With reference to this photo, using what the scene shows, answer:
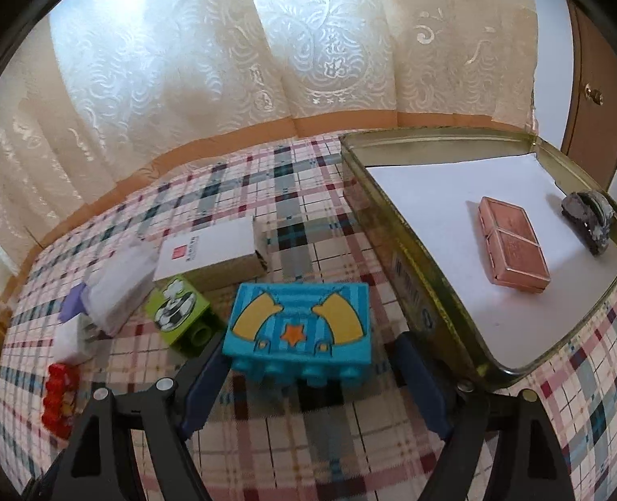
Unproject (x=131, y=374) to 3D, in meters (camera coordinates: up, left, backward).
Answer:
(-0.082, 0.123, -0.121)

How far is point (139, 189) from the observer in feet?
1.01

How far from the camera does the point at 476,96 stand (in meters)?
0.27

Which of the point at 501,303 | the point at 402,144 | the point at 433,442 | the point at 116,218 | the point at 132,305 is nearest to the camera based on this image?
the point at 433,442

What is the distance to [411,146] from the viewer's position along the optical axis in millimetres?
206

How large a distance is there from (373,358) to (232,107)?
0.31 meters

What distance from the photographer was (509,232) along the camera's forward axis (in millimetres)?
127

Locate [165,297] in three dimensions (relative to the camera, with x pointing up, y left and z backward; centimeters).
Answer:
(-2.6, 8.2, -12.3)

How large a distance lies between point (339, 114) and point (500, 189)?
22.4 centimetres

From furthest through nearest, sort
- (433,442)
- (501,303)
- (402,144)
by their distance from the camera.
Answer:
1. (402,144)
2. (501,303)
3. (433,442)

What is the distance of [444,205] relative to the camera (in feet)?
0.57

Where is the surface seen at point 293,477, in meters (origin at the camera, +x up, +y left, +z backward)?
(-0.102, 0.008, -0.076)

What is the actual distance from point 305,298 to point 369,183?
0.08 m

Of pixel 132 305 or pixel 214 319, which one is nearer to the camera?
pixel 214 319

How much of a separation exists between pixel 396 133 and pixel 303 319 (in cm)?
18.5

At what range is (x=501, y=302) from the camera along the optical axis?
11.3 centimetres

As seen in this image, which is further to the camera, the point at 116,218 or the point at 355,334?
the point at 116,218

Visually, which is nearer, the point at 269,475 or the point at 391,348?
the point at 269,475

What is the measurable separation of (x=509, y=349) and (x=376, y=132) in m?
0.19

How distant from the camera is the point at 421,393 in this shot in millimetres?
74

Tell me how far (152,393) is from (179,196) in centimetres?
26.1

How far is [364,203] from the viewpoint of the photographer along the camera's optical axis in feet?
0.52

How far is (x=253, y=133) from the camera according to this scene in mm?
302
